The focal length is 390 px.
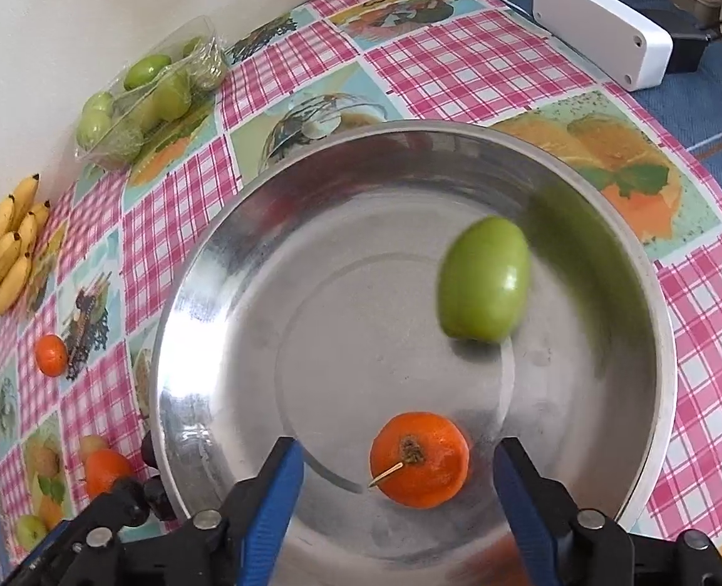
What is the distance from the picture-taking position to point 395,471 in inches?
4.82

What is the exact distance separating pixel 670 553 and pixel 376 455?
10.6 centimetres

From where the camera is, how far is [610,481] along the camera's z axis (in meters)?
0.104

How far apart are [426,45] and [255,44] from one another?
211mm

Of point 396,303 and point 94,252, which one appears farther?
point 94,252

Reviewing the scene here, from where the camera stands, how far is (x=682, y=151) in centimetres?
15.6

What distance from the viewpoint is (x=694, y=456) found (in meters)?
0.106

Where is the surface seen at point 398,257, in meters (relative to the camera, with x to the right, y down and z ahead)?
(0.018, -0.017, 0.190)

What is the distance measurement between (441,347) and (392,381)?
2.7cm

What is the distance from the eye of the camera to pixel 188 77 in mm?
298

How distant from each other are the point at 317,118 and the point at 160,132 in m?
0.204

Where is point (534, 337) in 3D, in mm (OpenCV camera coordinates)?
(74, 18, 153)

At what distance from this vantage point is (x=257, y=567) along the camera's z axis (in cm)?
6.4

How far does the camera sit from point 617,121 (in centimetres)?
17.7

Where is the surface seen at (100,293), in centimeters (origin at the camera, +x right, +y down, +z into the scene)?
(-22.9, -0.9, 28.2)

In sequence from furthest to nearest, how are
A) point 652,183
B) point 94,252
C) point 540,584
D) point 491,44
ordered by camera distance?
1. point 94,252
2. point 491,44
3. point 652,183
4. point 540,584

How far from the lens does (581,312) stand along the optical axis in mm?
145

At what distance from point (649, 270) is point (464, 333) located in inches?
3.11

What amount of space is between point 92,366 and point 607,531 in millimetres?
338

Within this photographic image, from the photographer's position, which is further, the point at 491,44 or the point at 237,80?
the point at 237,80

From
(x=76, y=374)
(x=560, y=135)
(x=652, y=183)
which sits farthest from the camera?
(x=76, y=374)

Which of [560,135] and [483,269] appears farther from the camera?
[560,135]

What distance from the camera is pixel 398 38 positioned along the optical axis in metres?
0.263
